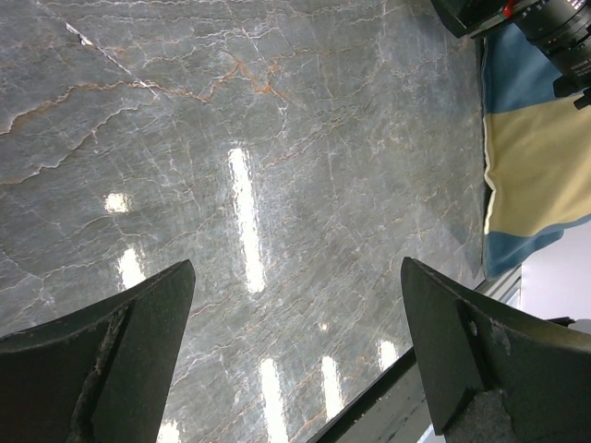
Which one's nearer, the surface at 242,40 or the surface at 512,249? From the camera's viewpoint, the closer of the surface at 242,40 and the surface at 512,249 is the surface at 242,40.
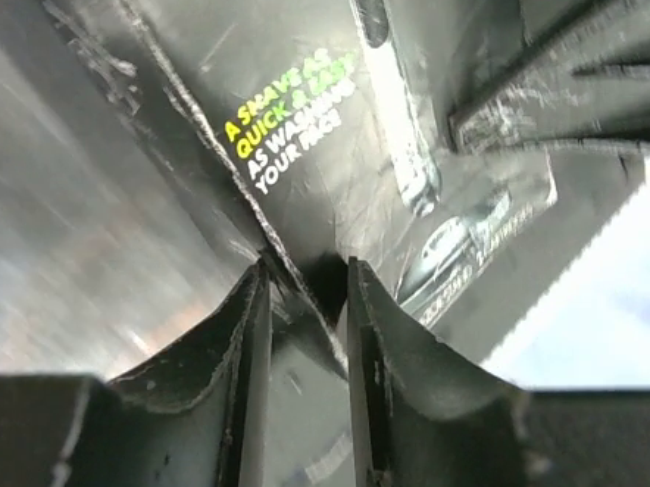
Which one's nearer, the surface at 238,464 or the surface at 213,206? From the camera's viewpoint, the closer of the surface at 238,464 and the surface at 213,206 is the surface at 238,464.
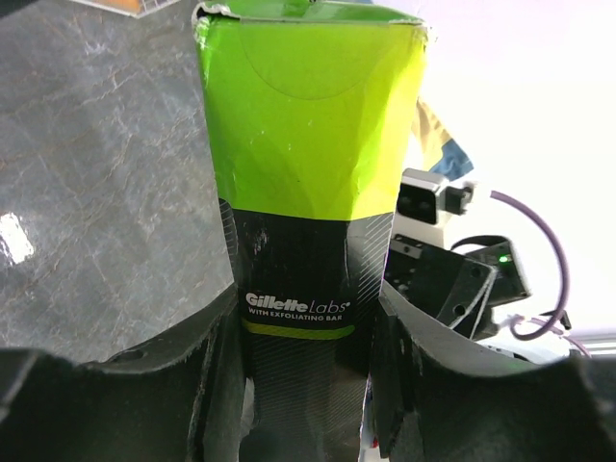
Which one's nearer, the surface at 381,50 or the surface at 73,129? From the camera's viewpoint, the closer of the surface at 381,50 and the surface at 73,129 is the surface at 381,50.
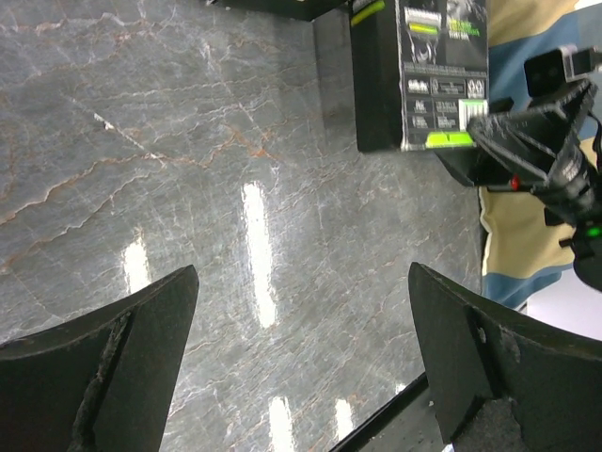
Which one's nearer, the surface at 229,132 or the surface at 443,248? From the camera's viewpoint, the closer of the surface at 229,132 and the surface at 443,248 is the surface at 229,132.
